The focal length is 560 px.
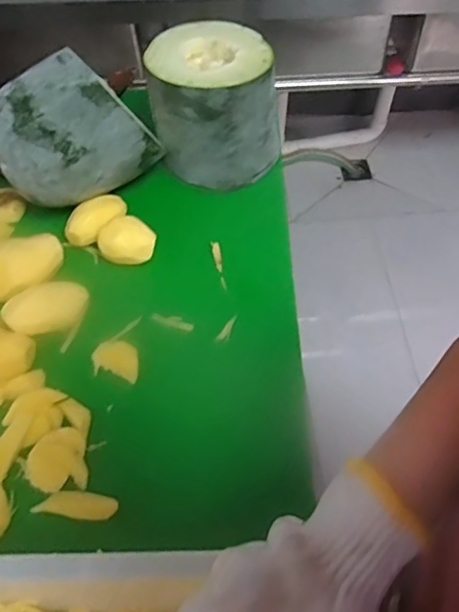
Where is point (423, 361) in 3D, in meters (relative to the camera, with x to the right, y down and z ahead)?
(0.669, 0.176, 1.871)

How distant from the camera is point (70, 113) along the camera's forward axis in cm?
57.2

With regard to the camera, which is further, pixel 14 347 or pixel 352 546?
pixel 14 347

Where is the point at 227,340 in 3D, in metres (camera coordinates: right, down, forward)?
(0.002, 0.031, 0.602)

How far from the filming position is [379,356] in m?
1.881

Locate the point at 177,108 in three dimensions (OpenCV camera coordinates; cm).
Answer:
(-5.7, -23.1, 62.7)

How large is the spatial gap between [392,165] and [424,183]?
0.135 meters

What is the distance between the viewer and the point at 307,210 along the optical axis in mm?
1824

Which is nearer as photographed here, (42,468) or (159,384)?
(42,468)

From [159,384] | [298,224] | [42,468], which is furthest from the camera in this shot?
[298,224]

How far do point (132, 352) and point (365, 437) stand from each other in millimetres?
1401

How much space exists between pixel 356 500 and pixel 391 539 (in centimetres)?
3.0

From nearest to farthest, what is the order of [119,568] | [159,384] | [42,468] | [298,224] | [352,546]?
[352,546], [119,568], [42,468], [159,384], [298,224]

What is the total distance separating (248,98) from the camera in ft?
2.036

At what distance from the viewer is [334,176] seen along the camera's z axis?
6.282 feet

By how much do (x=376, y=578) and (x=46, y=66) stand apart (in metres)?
0.558

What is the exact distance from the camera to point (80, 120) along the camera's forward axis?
0.574m

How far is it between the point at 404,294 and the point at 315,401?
0.470 m

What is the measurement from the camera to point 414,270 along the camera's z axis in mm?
1851

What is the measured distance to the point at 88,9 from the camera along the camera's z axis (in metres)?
1.125

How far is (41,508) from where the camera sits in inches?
20.00

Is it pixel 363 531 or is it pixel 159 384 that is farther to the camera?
pixel 159 384

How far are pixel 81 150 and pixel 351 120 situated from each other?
166.8cm
